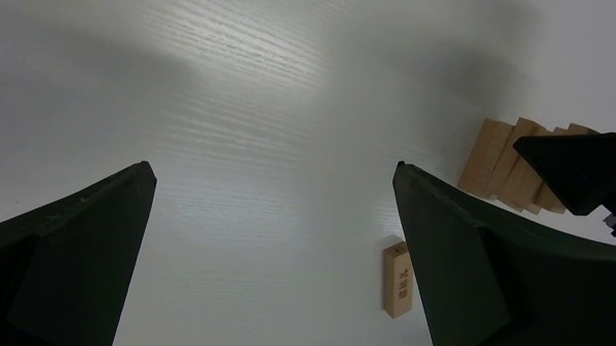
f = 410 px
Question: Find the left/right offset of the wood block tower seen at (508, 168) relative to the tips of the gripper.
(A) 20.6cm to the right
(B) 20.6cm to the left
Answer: (A) 20.6cm to the right

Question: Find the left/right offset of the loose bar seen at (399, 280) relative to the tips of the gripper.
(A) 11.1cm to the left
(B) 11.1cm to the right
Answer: (B) 11.1cm to the right

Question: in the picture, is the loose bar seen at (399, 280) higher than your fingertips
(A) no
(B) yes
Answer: (A) no

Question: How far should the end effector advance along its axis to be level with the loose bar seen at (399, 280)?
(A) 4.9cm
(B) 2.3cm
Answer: (A) 4.9cm

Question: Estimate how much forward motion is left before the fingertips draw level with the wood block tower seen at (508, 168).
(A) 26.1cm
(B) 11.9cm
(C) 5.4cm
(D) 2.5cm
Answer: (B) 11.9cm

